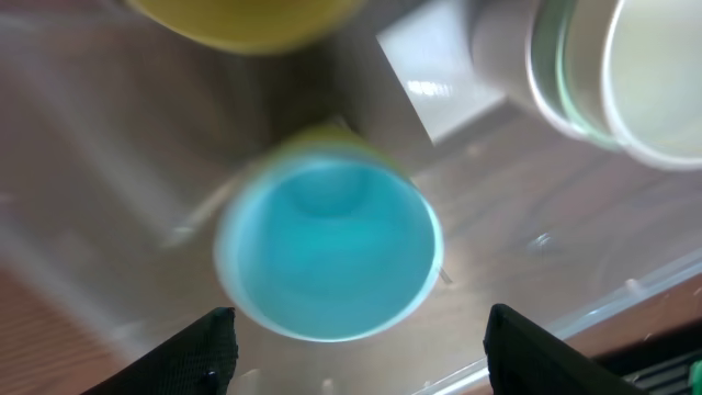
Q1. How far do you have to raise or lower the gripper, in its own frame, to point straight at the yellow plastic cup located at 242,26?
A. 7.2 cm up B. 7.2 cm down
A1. A

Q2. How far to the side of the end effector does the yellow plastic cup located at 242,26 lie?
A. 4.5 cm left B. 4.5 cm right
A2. A

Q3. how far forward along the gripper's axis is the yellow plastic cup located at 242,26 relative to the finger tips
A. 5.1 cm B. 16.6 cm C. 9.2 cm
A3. C

